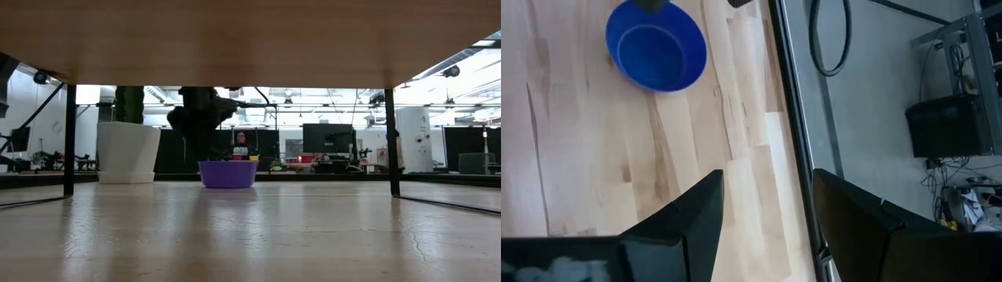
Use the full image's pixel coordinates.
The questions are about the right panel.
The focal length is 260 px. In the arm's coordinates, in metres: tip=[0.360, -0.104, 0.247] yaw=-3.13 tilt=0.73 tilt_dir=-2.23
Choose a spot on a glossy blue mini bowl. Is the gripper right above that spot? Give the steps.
Glossy blue mini bowl: pixel (656, 45)
Going straight down, the gripper lands at: (660, 187)
Offset right in the image ≈ -0.022 m
Offset up in the image ≈ 0.192 m
Image right, in the arm's axes = (cos(yaw), sin(yaw)) = (cos(-3.13), sin(-3.13)) = (-1.000, -0.012)
Image up, in the arm's axes = (-sin(yaw), cos(yaw)) = (0.012, -1.000)
Move = offset right × image right + offset up × image up = -0.022 × (-1.000, -0.012) + 0.192 × (0.012, -1.000) = (0.024, -0.192) m
Goal = tip + move = (0.360, -0.104) + (0.024, -0.192) = (0.384, -0.296) m
Distance to move = √(0.024² + (-0.192)²) = 0.193 m
Lined up (within 0.02 m)? 0.193 ≥ 0.02, so no
